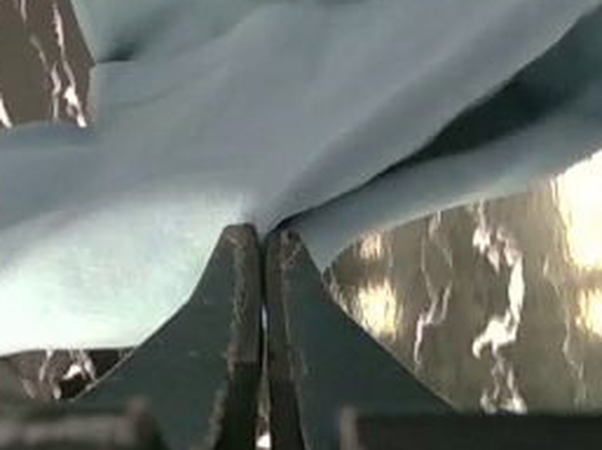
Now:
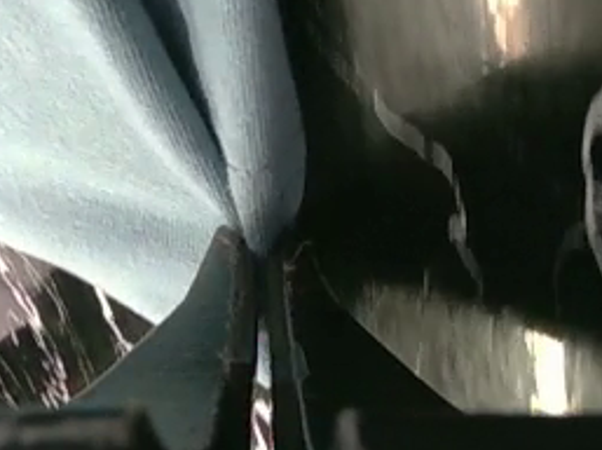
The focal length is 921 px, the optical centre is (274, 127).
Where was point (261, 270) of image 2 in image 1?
on the gripper
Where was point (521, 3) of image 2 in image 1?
out of view
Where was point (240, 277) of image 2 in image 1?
on the gripper
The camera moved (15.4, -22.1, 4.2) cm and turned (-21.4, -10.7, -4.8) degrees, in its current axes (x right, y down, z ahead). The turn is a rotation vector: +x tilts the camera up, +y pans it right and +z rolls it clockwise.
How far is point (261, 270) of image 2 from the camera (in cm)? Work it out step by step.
Same point in image 1: it moves with the camera, so can't triangulate
Estimated depth ≈ 12.5 cm
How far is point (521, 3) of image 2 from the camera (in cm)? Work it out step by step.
Same point in image 1: out of view, so can't triangulate
Estimated depth ≈ 8.8 cm
